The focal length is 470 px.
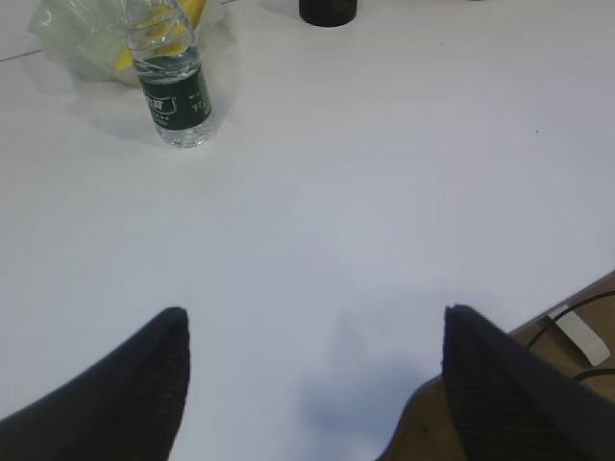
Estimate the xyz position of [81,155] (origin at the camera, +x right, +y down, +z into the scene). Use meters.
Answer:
(-0.233, -0.061, 0.489)

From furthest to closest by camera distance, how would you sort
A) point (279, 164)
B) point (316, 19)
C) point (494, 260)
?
point (316, 19) → point (279, 164) → point (494, 260)

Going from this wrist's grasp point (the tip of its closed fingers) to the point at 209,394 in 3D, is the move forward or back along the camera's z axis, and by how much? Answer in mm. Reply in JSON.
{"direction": "forward", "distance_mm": 216}

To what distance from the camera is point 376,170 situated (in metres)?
0.471

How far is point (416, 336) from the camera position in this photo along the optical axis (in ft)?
1.187

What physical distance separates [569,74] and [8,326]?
62.9 centimetres

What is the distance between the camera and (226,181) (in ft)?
1.520

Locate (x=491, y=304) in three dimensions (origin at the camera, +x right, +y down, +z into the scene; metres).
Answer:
(0.146, 0.072, 0.378)

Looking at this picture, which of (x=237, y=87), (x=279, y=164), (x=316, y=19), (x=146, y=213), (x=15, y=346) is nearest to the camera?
(x=15, y=346)

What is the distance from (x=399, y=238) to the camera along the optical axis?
41.8 centimetres

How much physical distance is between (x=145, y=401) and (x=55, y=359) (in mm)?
312

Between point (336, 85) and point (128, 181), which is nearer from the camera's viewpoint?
point (128, 181)

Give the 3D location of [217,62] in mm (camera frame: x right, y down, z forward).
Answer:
(-113, -188, 588)

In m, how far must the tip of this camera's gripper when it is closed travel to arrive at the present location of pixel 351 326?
0.255

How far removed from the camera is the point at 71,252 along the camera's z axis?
1.356ft

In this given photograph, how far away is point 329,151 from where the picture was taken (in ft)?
1.603

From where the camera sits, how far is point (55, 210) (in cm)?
44.3

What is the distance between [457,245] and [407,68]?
0.858ft

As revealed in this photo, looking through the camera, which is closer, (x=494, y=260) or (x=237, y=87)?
(x=494, y=260)

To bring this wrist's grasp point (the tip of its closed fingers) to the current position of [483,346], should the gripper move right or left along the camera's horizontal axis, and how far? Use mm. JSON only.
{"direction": "right", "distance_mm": 33}

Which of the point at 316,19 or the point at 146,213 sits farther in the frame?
the point at 316,19

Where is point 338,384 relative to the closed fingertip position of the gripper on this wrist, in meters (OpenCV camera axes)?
(0.019, 0.090, 0.219)

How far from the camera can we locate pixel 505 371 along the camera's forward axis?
0.087m

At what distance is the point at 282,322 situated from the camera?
370 mm

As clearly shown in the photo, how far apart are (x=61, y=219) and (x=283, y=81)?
28.6 centimetres

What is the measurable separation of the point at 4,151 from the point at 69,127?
0.220ft
